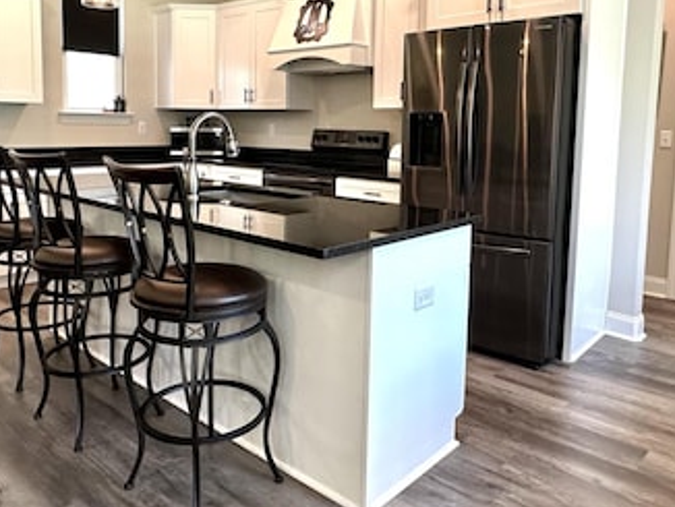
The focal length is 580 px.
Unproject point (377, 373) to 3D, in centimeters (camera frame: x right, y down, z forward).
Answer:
(12, 36, 189)

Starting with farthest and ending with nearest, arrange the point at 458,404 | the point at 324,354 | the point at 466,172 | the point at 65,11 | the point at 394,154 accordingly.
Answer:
1. the point at 65,11
2. the point at 394,154
3. the point at 466,172
4. the point at 458,404
5. the point at 324,354

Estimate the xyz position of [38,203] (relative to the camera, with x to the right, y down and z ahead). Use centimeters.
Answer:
(-124, -22, 238)

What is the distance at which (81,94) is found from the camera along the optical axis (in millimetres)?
5028

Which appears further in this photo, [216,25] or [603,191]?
[216,25]

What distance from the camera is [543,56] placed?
9.29 ft

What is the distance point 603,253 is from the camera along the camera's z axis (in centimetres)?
344

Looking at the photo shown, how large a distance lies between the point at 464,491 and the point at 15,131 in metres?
4.40

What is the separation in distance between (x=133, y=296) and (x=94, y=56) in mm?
3906

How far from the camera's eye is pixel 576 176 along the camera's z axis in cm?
302

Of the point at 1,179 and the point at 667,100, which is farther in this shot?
the point at 667,100

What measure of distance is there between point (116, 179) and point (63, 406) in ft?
4.29

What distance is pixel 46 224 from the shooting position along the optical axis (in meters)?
2.72

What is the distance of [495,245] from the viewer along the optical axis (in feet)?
10.5

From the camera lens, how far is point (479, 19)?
125 inches

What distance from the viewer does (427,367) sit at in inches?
84.0

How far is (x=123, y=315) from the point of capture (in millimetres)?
2964

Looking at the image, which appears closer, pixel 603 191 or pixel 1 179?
pixel 1 179

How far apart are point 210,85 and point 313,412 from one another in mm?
4011

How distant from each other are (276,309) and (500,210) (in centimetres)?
155

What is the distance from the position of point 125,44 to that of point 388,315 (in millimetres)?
4478

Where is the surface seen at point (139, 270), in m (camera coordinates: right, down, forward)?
(-0.69, 0.05, 2.06)

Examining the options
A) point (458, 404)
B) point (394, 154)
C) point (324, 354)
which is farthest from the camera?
point (394, 154)
